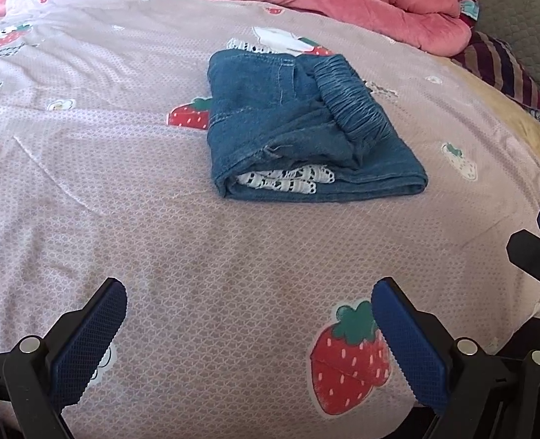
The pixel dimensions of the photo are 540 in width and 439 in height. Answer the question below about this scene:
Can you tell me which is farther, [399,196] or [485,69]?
[485,69]

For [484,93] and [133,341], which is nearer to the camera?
[133,341]

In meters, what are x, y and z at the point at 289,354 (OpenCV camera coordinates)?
(0.012, 0.073, 0.153)

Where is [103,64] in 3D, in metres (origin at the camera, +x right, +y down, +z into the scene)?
(-0.204, -0.191, 0.299)

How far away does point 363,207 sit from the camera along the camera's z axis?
0.736ft

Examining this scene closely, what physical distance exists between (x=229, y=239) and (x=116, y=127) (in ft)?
0.483

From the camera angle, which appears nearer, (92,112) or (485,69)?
(92,112)

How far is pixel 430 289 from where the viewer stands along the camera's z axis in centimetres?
19.1

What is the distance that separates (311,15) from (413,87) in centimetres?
34.2

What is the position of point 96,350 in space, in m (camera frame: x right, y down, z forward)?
(-0.054, 0.043, 0.079)

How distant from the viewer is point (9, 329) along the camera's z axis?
0.372 feet

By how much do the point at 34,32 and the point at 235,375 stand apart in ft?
2.047

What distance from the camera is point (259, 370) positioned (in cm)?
14.7

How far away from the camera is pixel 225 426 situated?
5.19 inches

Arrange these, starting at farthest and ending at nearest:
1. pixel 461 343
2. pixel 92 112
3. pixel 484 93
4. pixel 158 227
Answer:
pixel 484 93
pixel 92 112
pixel 158 227
pixel 461 343

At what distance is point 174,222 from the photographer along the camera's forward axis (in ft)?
0.597

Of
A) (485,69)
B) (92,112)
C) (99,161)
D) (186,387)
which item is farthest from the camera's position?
(485,69)

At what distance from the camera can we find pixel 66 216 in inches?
6.53

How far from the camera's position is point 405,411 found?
0.150 m

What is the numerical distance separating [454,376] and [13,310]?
0.199 metres

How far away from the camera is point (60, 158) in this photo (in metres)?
0.194

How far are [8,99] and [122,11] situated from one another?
0.346 m

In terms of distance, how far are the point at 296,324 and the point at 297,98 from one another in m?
0.180
